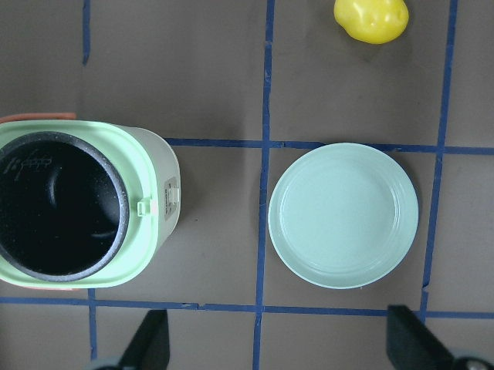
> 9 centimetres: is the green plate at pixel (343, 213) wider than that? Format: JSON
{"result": true}
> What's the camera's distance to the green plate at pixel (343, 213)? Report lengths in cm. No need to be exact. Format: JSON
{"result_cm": 49}
